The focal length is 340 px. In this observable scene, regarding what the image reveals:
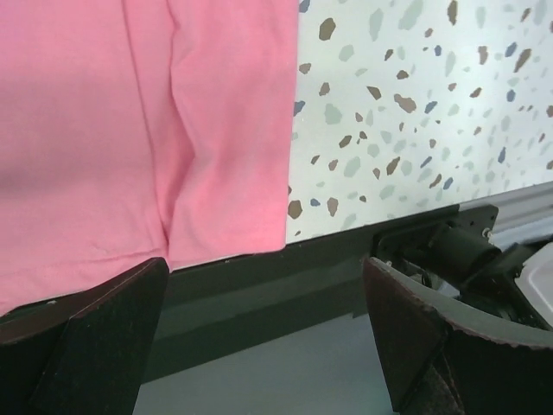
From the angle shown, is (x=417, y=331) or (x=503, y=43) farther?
(x=503, y=43)

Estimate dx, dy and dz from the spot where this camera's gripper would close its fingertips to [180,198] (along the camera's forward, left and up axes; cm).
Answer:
(10.1, 6.7, 3.3)

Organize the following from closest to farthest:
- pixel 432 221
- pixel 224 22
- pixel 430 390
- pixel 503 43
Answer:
pixel 430 390 → pixel 224 22 → pixel 503 43 → pixel 432 221

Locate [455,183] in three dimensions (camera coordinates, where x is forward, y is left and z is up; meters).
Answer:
(0.388, -0.201, 0.031)

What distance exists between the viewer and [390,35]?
26.9cm

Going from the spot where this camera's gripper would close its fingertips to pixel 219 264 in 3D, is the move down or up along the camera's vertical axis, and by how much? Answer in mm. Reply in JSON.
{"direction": "down", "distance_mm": 23}

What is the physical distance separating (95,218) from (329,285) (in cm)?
23.5

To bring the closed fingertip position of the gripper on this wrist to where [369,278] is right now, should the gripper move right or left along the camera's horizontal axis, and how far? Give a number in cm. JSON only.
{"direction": "right", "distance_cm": 4.4}

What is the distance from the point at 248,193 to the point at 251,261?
6.7cm

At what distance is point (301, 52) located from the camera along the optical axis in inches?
9.58

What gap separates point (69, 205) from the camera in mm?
219

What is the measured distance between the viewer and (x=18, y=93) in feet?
0.603

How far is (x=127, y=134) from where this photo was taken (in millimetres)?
217

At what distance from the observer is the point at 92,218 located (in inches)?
9.02

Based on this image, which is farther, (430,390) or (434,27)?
(434,27)

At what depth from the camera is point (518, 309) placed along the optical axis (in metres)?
0.285

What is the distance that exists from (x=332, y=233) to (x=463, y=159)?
17.8 centimetres

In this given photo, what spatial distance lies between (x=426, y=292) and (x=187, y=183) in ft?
0.625

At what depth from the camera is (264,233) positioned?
29.7cm

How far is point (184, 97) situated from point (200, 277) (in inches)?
5.82

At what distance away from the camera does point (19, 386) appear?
6.4 centimetres

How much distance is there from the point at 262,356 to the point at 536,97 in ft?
1.408

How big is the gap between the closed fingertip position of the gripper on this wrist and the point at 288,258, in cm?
17.4

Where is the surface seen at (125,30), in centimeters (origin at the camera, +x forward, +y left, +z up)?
(19.3, 9.0, 10.4)

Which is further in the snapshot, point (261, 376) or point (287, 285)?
point (261, 376)

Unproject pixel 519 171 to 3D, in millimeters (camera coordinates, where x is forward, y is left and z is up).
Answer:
(437, -312, 51)

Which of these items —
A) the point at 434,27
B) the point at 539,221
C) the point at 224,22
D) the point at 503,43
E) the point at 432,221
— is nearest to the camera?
the point at 224,22
